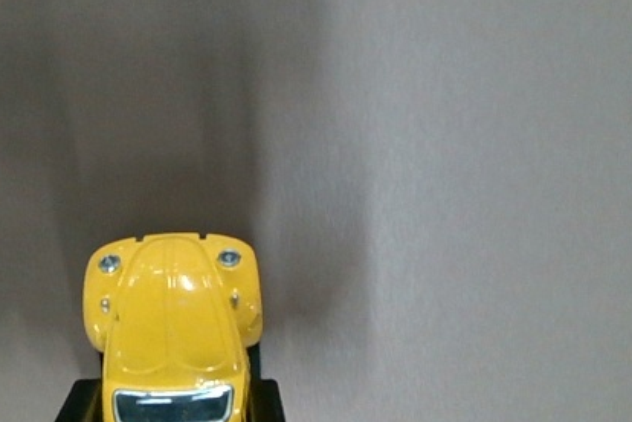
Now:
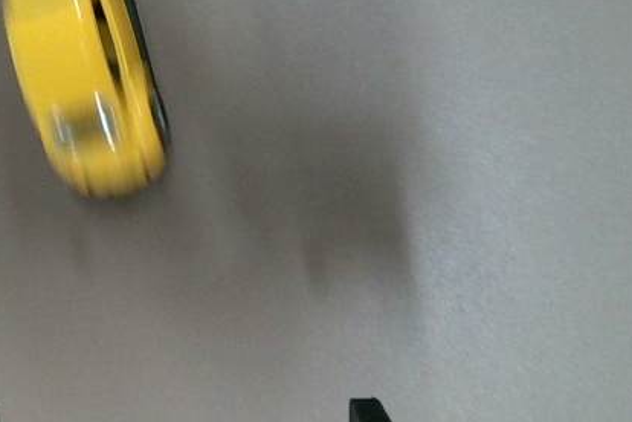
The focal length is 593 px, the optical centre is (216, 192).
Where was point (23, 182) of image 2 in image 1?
[30, 330]
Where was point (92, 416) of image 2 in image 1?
out of view
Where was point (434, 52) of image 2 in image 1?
out of view
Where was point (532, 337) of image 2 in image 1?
out of view
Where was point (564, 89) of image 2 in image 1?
out of view
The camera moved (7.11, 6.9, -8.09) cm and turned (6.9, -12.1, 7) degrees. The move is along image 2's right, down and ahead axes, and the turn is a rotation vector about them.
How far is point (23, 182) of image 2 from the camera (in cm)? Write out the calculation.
Same point in image 1: (30, 330)
Lens distortion: small
Without the rotation = (30, 330) rotated by (-6.9, 12.1, -7) degrees = (179, 415)
Shift in y = 415 − 182 = 233 px
Pixels from centre = 415 − 192 = 223 px
Depth = (focal length × move down − pixels from centre × move ahead) / shift = (593 × 6.9 − 223 × (-8.09)) / 233 = (4091.7 − (-1804.07)) / 233 = 5895.77 / 233 = 25.3 cm
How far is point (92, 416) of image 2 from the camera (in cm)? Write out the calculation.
Same point in image 1: out of view, so can't triangulate
Depth ≈ 25.3 cm
